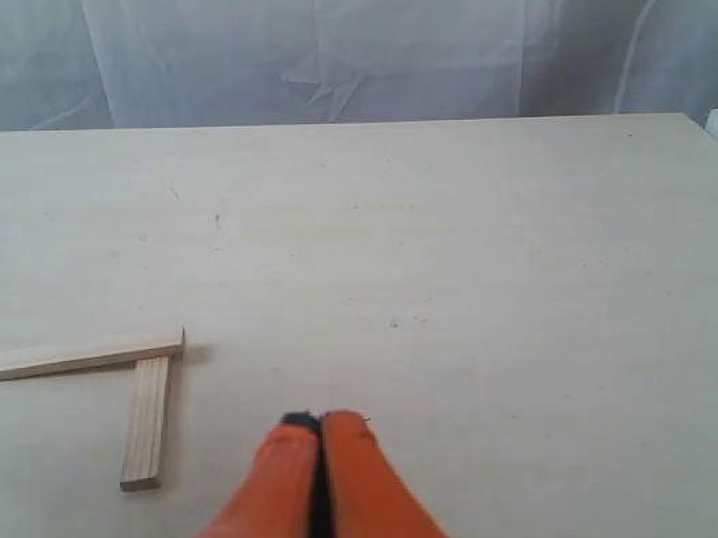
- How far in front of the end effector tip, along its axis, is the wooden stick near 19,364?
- 250 millimetres
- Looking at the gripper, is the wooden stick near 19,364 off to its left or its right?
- Left
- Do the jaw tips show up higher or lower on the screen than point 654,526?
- Higher
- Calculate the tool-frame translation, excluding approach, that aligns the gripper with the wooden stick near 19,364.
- Left 173 millimetres, then down 108 millimetres
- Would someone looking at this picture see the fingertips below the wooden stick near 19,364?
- Yes
